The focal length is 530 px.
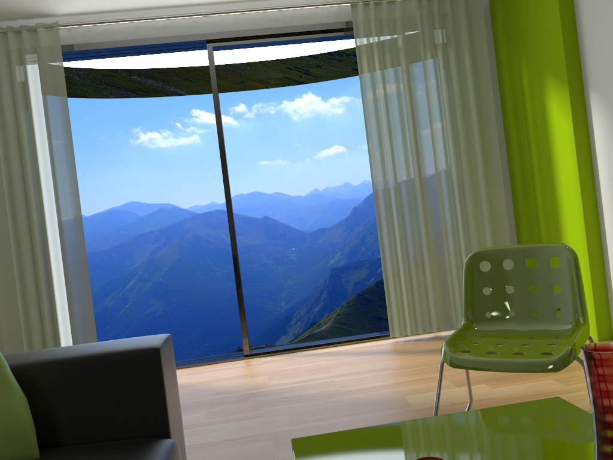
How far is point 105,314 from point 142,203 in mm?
2094

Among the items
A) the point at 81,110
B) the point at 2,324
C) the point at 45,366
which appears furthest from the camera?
the point at 81,110

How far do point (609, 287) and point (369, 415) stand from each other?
186cm

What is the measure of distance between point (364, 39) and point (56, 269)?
2.80 m

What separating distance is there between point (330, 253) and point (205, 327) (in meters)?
2.76

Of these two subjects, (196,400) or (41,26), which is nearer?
(196,400)

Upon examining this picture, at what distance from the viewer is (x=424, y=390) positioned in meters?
2.82

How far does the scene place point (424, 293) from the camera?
4.05 m

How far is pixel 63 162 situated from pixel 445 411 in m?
3.02

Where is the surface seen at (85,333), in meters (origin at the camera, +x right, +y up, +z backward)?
(-1.58, -0.74, -3.79)

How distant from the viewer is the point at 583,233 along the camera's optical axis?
3.36 m

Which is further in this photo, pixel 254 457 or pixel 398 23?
pixel 398 23

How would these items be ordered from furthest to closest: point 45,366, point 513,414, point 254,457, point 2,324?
point 2,324 → point 254,457 → point 45,366 → point 513,414

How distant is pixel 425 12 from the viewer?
159 inches

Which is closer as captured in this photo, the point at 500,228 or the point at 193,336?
the point at 500,228

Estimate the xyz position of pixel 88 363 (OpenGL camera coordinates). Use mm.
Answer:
(-683, -419, -1663)

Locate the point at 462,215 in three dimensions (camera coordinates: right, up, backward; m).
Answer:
(1.19, 0.11, -4.04)

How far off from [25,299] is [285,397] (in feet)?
6.88

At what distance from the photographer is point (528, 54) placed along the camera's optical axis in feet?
12.3

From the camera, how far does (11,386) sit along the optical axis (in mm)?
1526

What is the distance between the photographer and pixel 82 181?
932cm

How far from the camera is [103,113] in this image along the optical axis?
956 cm

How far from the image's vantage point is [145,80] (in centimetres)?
986
